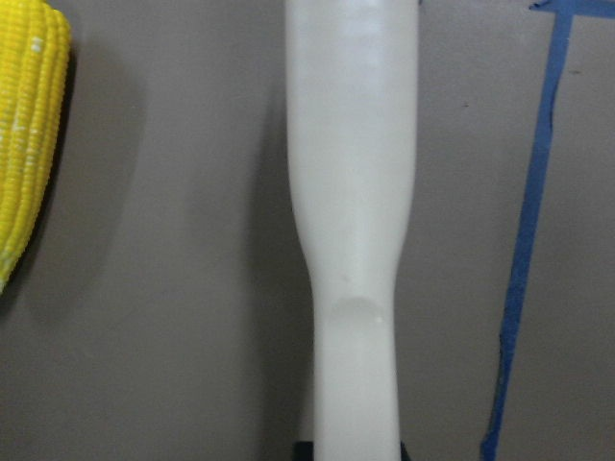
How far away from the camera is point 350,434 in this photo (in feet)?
0.414

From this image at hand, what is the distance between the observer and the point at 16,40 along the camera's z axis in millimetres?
242

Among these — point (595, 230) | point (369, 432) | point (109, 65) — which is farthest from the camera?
point (109, 65)

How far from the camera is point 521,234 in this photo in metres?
0.257

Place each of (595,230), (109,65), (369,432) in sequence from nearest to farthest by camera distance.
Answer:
(369,432), (595,230), (109,65)

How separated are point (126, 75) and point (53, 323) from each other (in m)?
0.168

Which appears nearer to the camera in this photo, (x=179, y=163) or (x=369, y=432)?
(x=369, y=432)

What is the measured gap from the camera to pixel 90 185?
0.288 meters

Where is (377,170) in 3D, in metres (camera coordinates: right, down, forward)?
(0.020, -0.017, 0.132)

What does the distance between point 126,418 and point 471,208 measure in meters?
0.252

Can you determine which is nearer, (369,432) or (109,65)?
(369,432)

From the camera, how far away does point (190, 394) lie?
0.280 meters

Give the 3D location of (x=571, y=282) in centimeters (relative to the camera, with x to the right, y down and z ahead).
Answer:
(15.0, 3.1, 25.4)

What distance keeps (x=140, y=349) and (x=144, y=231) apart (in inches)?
2.96

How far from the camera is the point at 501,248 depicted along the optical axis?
0.848ft

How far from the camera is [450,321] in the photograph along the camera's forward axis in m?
0.262

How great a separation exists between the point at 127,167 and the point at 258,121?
0.090 metres

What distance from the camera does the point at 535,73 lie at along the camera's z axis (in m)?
0.256

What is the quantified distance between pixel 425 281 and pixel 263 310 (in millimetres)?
99

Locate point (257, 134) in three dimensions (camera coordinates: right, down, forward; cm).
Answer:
(-3.2, -5.8, 27.5)

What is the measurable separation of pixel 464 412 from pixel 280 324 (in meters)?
0.121

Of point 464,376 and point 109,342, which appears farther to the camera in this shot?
point 109,342

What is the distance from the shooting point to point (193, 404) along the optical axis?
280 mm
